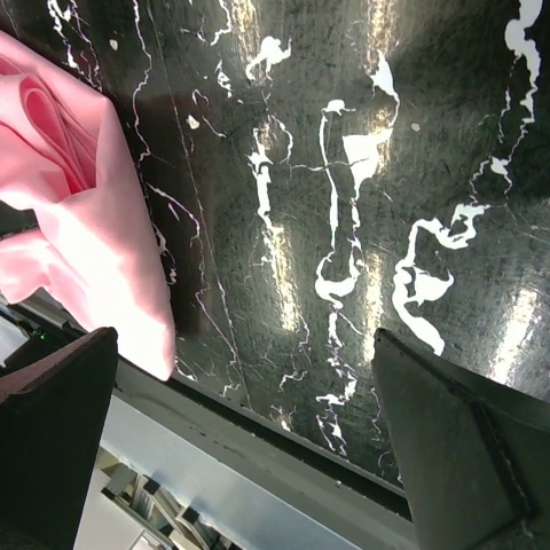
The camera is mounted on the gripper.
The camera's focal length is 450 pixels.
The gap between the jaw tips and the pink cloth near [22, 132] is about 0.17 metres.
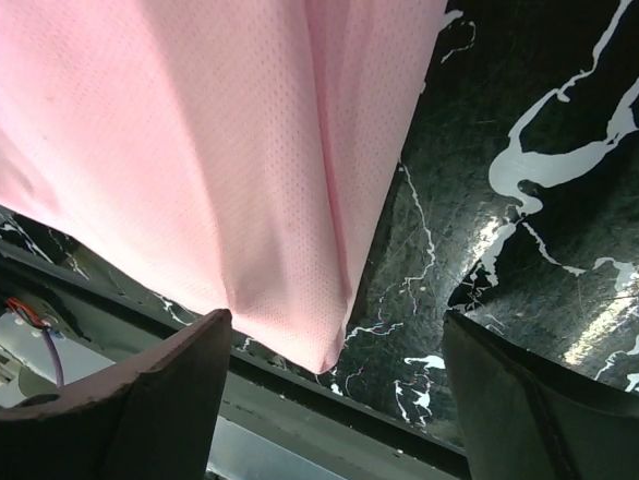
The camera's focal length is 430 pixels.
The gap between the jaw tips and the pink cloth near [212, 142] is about 0.07 metres.
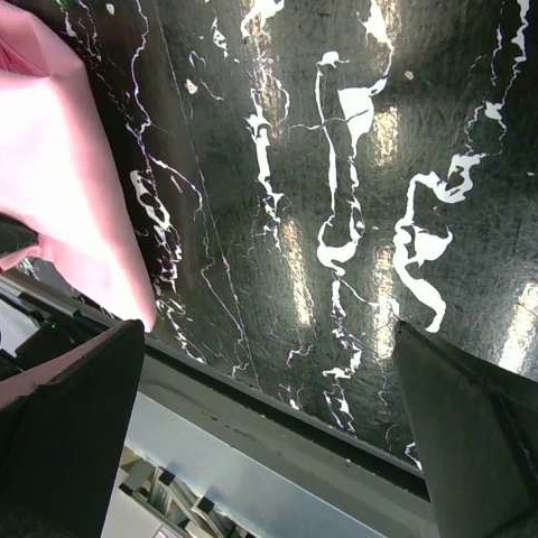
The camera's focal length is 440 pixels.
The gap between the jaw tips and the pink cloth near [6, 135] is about 0.19 metres.
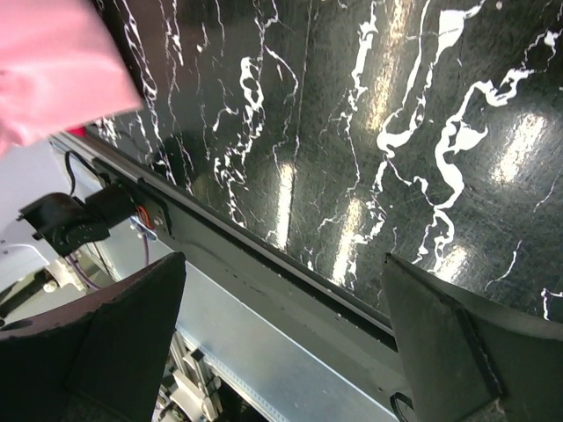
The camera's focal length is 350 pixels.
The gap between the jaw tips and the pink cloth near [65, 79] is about 0.35 metres.
